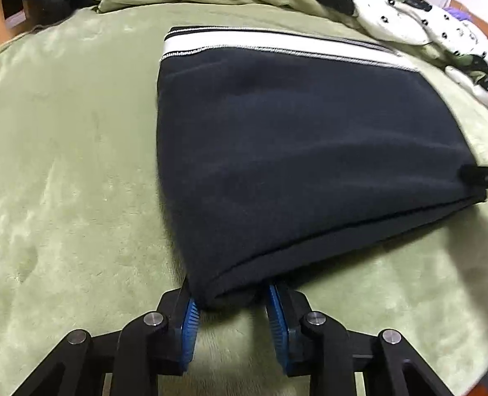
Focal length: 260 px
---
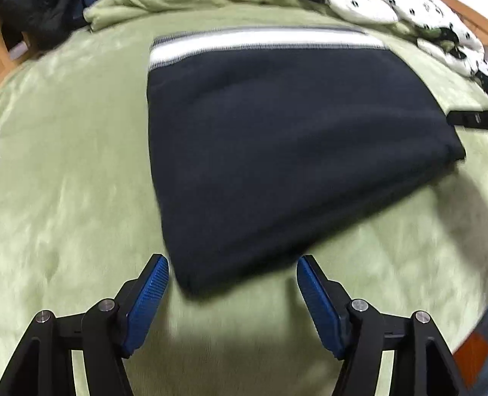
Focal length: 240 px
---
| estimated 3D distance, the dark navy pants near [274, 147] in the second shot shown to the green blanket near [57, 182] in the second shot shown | 20 cm |
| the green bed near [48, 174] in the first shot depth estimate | 16 cm |
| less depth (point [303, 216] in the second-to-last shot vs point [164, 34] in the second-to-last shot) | Point [303, 216] in the second-to-last shot |
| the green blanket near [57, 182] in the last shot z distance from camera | 17 cm |
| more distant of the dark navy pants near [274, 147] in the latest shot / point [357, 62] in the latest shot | Point [357, 62] in the latest shot |
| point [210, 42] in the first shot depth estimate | 23 cm |
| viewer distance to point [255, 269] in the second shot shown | 14 cm |
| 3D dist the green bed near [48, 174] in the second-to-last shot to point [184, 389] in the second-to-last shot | 18 cm |
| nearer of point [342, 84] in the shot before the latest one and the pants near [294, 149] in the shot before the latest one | The pants near [294, 149] in the shot before the latest one |
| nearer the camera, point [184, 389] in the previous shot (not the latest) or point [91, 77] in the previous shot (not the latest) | Point [184, 389] in the previous shot (not the latest) |
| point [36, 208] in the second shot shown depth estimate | 15 cm |
